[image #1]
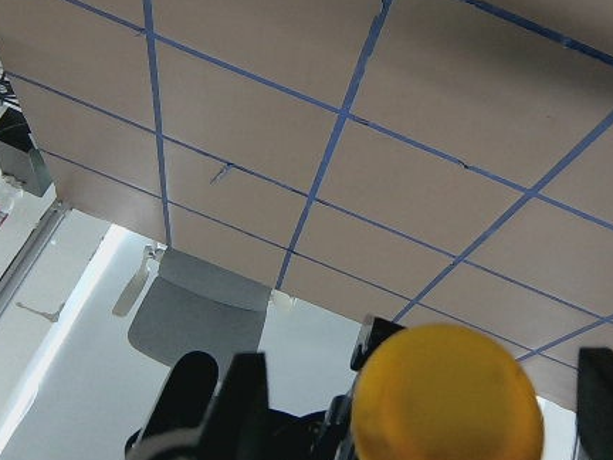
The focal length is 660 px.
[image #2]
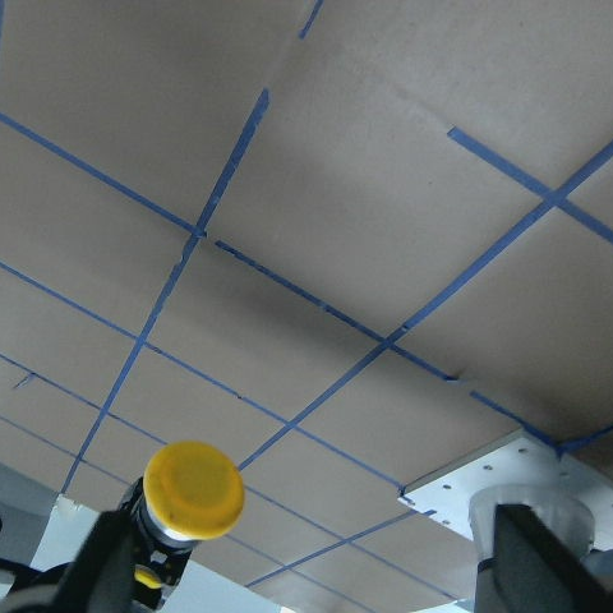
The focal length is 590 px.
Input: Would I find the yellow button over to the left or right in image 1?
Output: right
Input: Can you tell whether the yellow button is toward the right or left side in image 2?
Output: left
